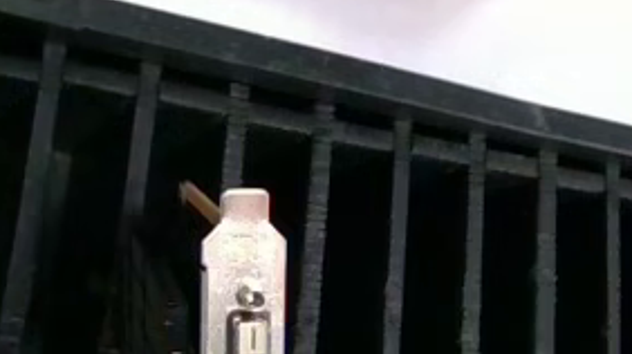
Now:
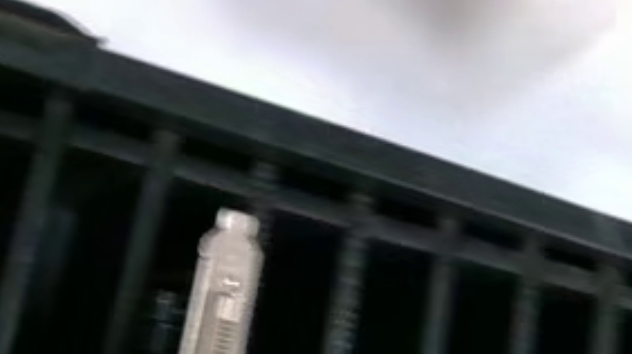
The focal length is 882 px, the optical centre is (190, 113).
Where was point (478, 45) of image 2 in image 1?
out of view
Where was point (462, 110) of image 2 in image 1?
[413, 36]
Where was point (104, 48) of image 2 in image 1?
out of view
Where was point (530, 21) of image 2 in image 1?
out of view
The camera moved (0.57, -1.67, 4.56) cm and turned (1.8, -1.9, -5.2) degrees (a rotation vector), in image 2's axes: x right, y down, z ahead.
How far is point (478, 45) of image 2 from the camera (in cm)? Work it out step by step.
Same point in image 1: out of view, so can't triangulate
Depth by eye ≈ 52.2 cm
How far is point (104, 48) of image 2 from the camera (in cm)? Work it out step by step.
Same point in image 1: out of view, so can't triangulate
Depth by eye ≈ 28.5 cm
